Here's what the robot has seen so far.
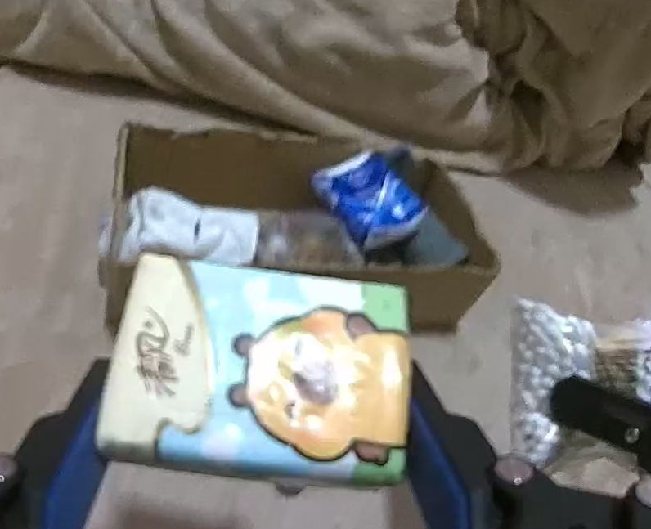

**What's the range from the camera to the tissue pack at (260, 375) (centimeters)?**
9.7 centimetres.

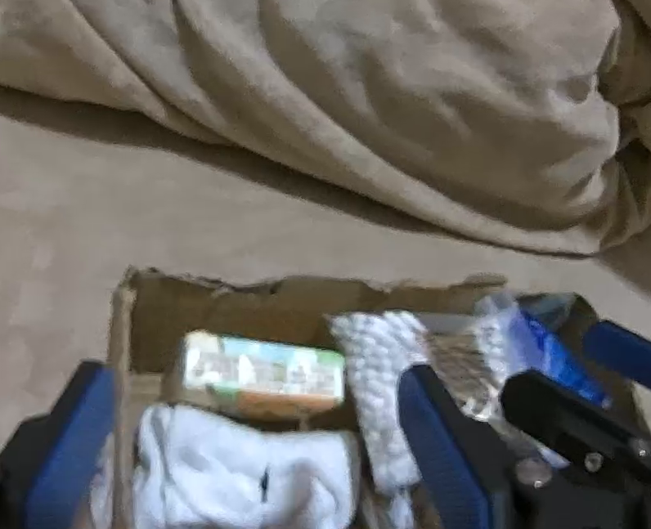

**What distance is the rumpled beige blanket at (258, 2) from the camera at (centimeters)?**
25.8 centimetres.

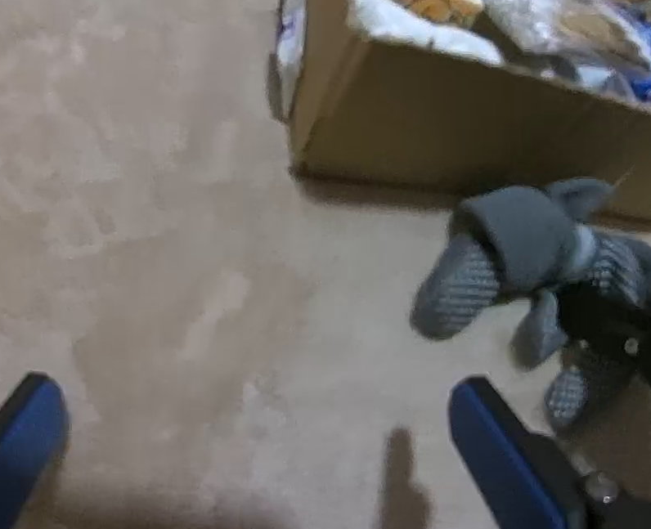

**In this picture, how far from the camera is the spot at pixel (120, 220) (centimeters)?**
14.9 centimetres.

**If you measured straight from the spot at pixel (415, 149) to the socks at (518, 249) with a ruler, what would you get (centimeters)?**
4.9 centimetres.

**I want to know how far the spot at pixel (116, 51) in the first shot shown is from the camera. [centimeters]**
40.7 centimetres.

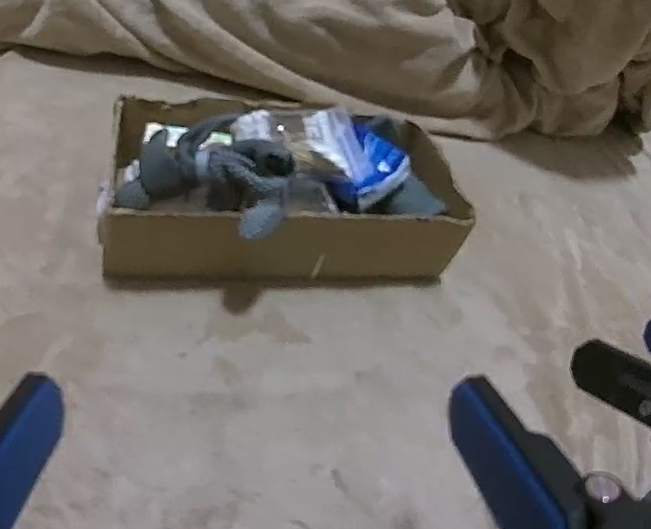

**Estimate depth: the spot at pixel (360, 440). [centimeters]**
29.6 centimetres.

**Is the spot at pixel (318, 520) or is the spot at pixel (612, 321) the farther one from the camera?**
The spot at pixel (612, 321).

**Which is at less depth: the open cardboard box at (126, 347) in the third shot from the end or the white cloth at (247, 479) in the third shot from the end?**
The open cardboard box.

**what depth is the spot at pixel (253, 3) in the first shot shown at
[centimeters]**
41.7 centimetres.

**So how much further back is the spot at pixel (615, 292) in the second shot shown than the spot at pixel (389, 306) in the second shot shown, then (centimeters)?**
21.7 centimetres.

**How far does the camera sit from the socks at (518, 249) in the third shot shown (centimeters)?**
15.3 centimetres.

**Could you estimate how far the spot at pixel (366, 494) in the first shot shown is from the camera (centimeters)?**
27.2 centimetres.

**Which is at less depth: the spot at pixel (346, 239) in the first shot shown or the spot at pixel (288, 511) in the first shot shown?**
The spot at pixel (288, 511) in the first shot shown.

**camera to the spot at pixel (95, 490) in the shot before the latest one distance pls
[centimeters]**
11.2 centimetres.

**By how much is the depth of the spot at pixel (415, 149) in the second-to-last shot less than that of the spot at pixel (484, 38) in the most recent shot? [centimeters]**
39.8 centimetres.

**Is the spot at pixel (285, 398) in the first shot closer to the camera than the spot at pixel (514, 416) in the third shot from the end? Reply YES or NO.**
YES.

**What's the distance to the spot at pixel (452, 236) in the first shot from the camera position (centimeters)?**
37.1 centimetres.

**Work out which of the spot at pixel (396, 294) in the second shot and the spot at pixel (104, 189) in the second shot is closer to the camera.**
The spot at pixel (396, 294) in the second shot.

